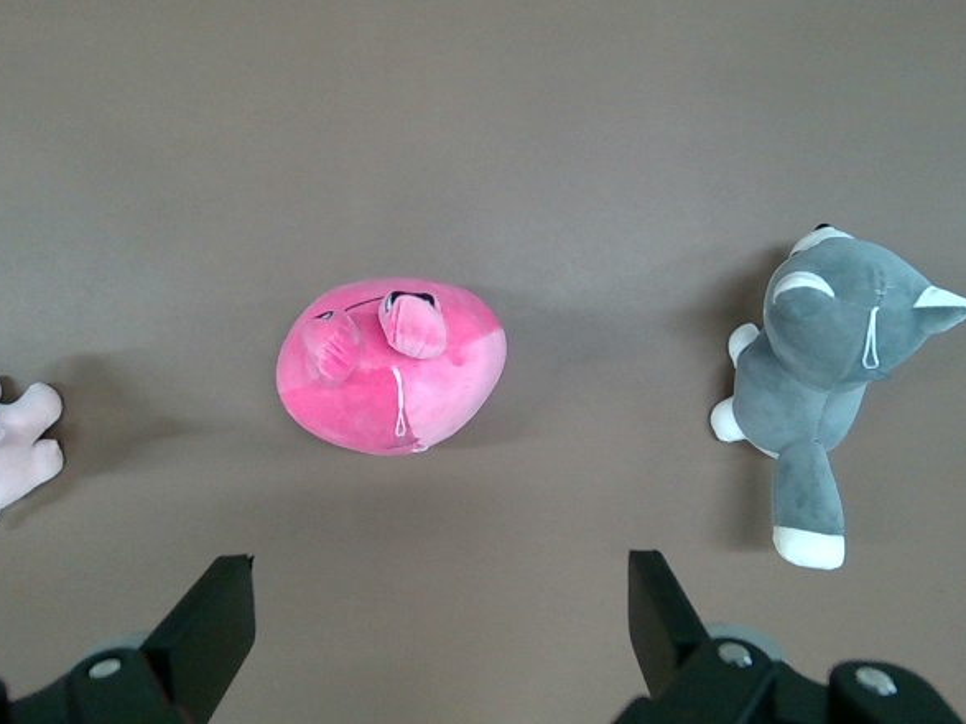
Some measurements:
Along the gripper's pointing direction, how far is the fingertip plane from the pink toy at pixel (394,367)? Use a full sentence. Counting only the direction the gripper points, the pink toy at pixel (394,367) is ahead of the jaw tips by 29.9 cm.
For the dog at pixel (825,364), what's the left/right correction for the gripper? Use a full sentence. The TCP must translate sideways to align with the dog at pixel (825,364), by 27.3 cm to the right.
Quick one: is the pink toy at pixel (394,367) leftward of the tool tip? Yes.
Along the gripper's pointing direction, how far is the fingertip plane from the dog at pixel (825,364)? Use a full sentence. The along-axis distance from the fingertips to the dog at pixel (825,364) works out to 31.5 cm.
